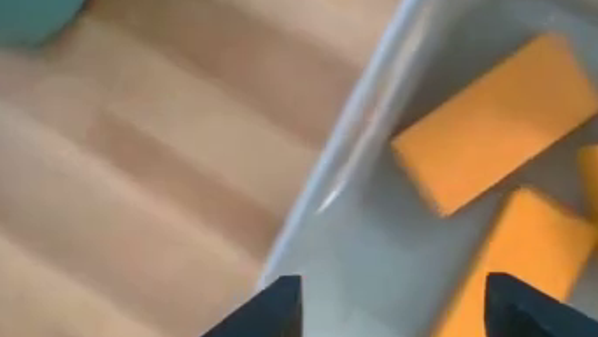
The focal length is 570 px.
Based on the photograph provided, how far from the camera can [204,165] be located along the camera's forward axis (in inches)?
8.47

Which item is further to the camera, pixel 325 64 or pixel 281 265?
pixel 325 64

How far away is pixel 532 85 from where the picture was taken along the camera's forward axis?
0.576ft

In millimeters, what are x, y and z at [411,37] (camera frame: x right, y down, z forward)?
(27, -31, 135)

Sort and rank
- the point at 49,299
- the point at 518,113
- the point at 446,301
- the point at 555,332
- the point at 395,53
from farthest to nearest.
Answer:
the point at 49,299 > the point at 446,301 > the point at 518,113 > the point at 395,53 > the point at 555,332

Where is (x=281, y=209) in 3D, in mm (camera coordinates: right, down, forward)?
(-6, 15, 211)

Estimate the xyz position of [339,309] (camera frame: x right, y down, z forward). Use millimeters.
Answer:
(15, 52, 207)

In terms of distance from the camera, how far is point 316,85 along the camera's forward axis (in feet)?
0.68

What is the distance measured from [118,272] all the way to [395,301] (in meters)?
0.10

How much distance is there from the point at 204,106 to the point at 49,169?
6.5 cm

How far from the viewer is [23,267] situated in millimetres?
224

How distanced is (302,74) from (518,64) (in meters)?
0.07

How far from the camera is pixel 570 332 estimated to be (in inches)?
2.92

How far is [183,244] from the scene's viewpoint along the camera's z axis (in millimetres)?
215

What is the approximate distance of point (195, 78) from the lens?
0.22m

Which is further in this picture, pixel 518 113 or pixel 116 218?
pixel 116 218

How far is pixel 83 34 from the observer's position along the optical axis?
22.3 cm

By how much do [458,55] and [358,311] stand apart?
9.8 centimetres

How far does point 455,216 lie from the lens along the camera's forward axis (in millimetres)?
202

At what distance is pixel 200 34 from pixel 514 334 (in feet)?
0.54

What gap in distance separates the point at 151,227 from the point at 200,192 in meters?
0.02

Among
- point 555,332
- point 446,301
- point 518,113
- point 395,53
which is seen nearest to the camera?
point 555,332
